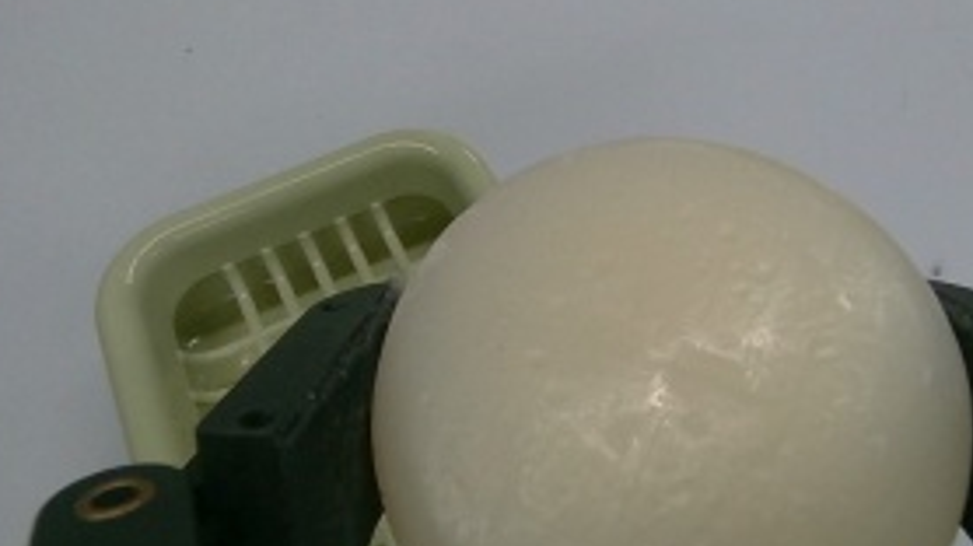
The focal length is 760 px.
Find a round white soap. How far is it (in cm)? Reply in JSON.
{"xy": [673, 411], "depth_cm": 7.0}
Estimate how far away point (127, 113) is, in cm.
21.2
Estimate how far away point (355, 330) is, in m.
0.084
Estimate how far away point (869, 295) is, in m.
0.077
